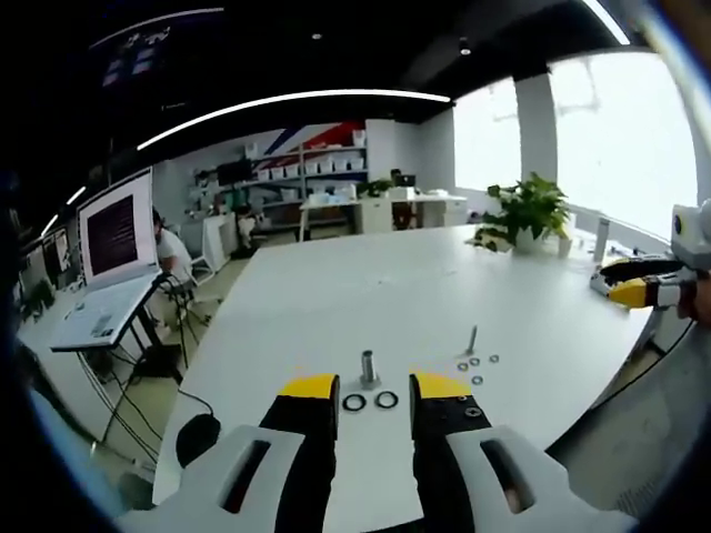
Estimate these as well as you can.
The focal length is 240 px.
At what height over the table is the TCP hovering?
19.9 cm
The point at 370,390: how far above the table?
0.0 cm
